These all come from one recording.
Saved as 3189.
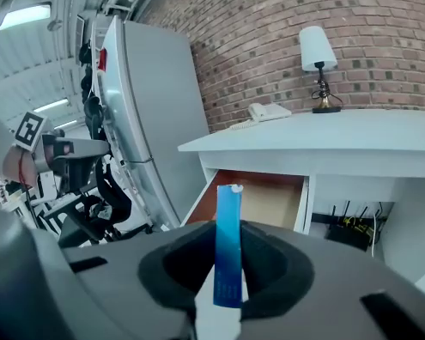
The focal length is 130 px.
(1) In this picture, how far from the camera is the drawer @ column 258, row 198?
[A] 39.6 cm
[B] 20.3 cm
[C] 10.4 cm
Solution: A
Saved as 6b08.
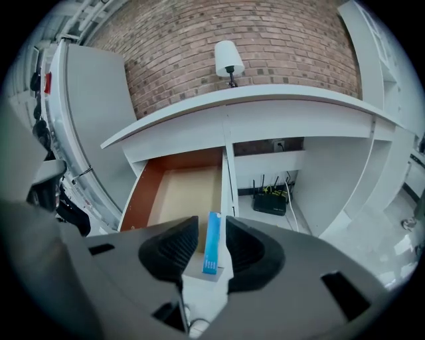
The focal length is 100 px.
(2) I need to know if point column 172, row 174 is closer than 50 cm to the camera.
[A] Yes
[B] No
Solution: A
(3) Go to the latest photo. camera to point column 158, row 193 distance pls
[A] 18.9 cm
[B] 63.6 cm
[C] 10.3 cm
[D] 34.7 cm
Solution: D
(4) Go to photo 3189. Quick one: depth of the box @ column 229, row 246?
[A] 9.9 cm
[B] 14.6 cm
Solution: A
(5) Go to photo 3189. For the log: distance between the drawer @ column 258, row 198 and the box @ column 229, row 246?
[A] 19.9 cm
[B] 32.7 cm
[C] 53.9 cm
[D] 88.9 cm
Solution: B
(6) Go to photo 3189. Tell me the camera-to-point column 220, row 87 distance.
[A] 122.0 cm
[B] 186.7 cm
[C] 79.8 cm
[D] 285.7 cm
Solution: C
